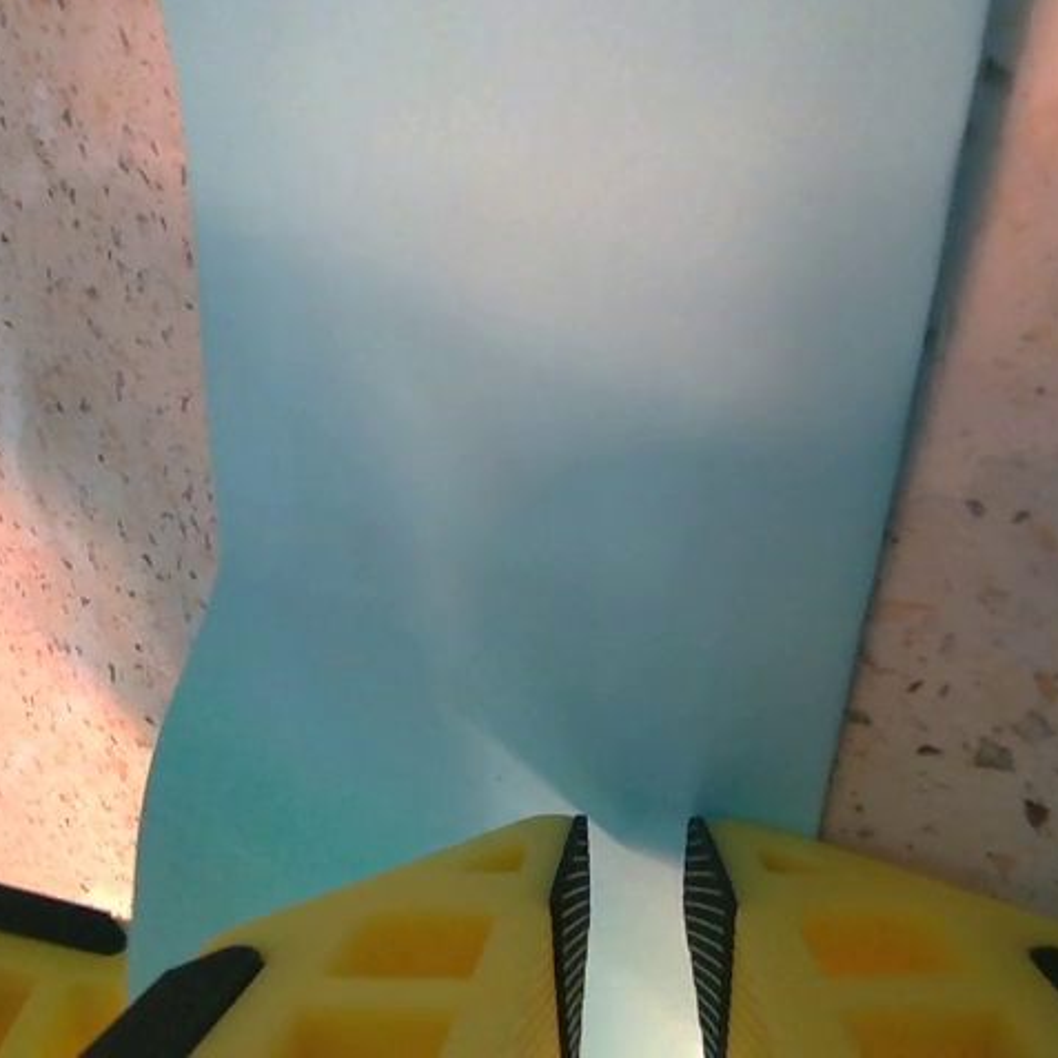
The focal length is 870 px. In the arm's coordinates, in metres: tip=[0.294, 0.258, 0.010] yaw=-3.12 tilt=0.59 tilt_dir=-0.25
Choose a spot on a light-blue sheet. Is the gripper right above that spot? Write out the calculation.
Light-blue sheet: at (568, 269)
Going straight down, the gripper lands at: (658, 839)
Offset right in the picture ≈ -0.008 m
Offset up in the picture ≈ 0.060 m
Picture right, in the arm's axes = (cos(yaw), sin(yaw)) = (cos(-3.12), sin(-3.12)) = (-1.000, -0.022)
Picture up, in the arm's axes = (-sin(yaw), cos(yaw)) = (0.022, -1.000)
Move = offset right × picture right + offset up × picture up = -0.008 × (-1.000, -0.022) + 0.060 × (0.022, -1.000) = (0.009, -0.060) m
New position = tip + move = (0.294, 0.258) + (0.009, -0.060) = (0.303, 0.198) m
Length of the move = √(0.009² + (-0.060)²) = 0.061 m
Lined up (within 0.02 m)? 0.061 ≥ 0.02, so no
